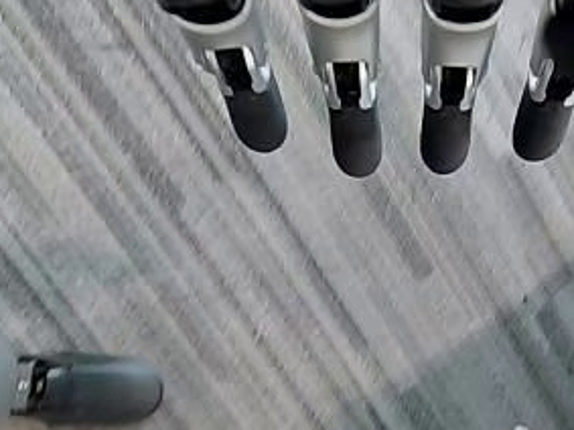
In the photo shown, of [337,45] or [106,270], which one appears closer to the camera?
[337,45]

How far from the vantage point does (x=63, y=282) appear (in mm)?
623

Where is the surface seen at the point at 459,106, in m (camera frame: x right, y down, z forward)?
(0.047, -0.030, 0.171)

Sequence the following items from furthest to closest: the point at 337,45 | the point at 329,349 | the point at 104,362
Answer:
the point at 329,349
the point at 104,362
the point at 337,45

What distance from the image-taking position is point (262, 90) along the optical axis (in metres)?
0.162

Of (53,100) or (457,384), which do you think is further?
(457,384)

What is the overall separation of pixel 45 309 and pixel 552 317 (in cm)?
57.7

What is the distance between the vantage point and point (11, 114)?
2.068ft

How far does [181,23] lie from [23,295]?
0.533 m

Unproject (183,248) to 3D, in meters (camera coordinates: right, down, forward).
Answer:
(-0.099, 0.034, 0.651)

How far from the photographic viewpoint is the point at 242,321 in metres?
0.657

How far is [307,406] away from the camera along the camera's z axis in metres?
0.663

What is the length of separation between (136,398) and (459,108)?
0.498 m

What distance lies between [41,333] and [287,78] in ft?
1.136

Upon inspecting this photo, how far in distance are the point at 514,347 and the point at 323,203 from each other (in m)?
0.303

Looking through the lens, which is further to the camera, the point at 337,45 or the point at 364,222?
the point at 364,222

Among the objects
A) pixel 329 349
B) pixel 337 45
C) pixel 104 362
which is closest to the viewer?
pixel 337 45

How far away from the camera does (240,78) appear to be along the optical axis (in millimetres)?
156

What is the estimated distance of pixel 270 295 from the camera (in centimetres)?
66.8

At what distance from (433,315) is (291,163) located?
0.238m

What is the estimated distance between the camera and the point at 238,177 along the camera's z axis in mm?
673

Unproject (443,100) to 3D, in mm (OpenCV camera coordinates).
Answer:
(42, -31, 170)

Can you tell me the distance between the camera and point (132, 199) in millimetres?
645
